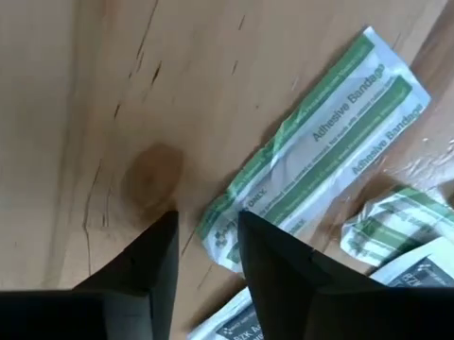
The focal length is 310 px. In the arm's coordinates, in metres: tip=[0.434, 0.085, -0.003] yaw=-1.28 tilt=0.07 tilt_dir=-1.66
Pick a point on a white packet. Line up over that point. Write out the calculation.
White packet: at (368, 99)
Going straight down, the gripper lands at: (213, 222)
Offset right in the picture ≈ 0.044 m
Offset up in the picture ≈ 0.043 m
Picture right, in the arm's axes = (cos(yaw), sin(yaw)) = (cos(-1.28), sin(-1.28)) = (0.287, -0.958)
Picture up, in the arm's axes = (-sin(yaw), cos(yaw)) = (0.958, 0.287)
Move = offset right · picture right + offset up · picture up = 0.044 · (0.287, -0.958) + 0.043 · (0.958, 0.287) = (0.054, -0.030) m
Goal = tip + move = (0.434, 0.085) + (0.054, -0.030) = (0.488, 0.055) m
Length of the move = √(0.054² + (-0.030)²) = 0.062 m
Lined up already (within 0.02 m)? 0.062 ≥ 0.02, so no
